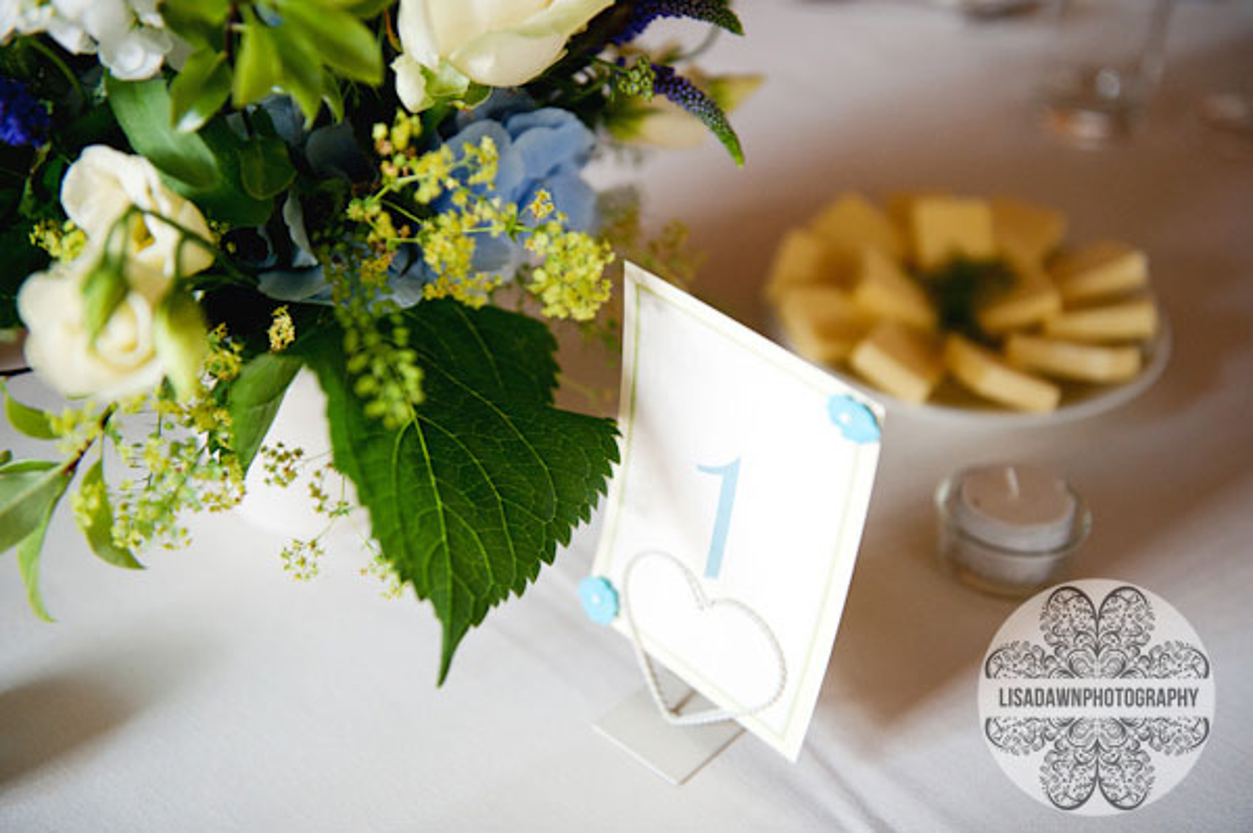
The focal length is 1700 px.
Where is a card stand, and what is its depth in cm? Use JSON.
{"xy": [665, 735], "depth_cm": 57.4}
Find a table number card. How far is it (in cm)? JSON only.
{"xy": [734, 508], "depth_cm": 54.5}
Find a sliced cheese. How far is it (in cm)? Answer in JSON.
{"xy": [1074, 360], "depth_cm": 69.3}
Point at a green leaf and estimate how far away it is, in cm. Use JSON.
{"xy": [468, 460], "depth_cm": 52.0}
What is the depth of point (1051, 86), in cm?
92.8
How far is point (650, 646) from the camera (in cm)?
58.8
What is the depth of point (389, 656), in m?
0.598
